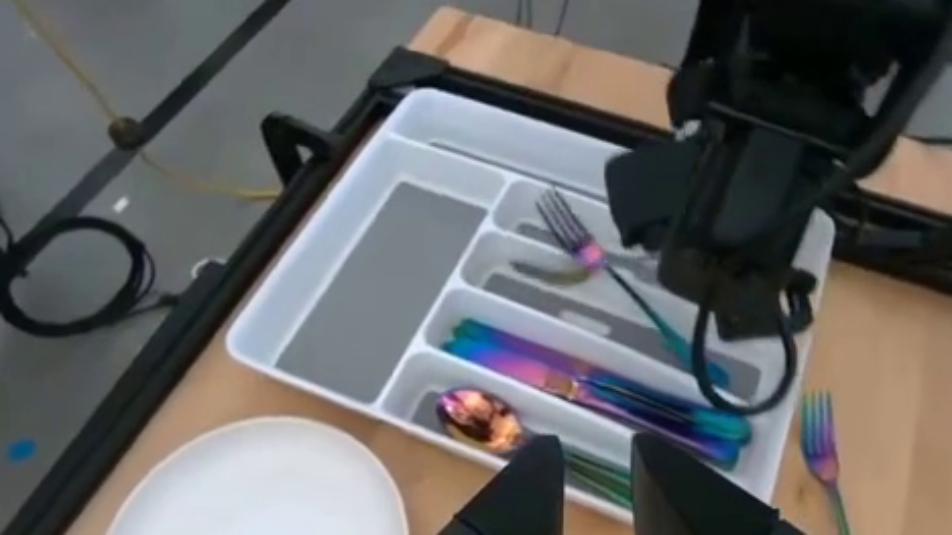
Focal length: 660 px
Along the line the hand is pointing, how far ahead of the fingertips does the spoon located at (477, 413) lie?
13 in
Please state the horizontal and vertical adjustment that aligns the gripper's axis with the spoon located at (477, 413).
Left: 2 in and down: 6 in
